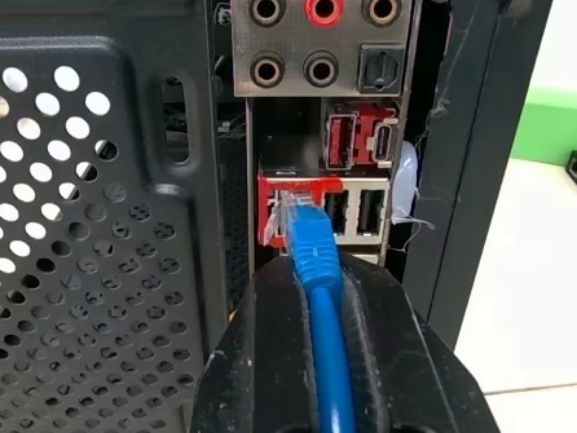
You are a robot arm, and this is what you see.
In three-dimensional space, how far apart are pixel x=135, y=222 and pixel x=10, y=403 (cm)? Roughly 8.2 cm
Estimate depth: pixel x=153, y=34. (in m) Roughly 0.102 m
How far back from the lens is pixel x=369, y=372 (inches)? Roughly 2.5 in
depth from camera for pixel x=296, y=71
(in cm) Roughly 11.2 cm
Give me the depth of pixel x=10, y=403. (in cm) Roughly 15.4 cm
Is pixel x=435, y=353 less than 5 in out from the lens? Yes
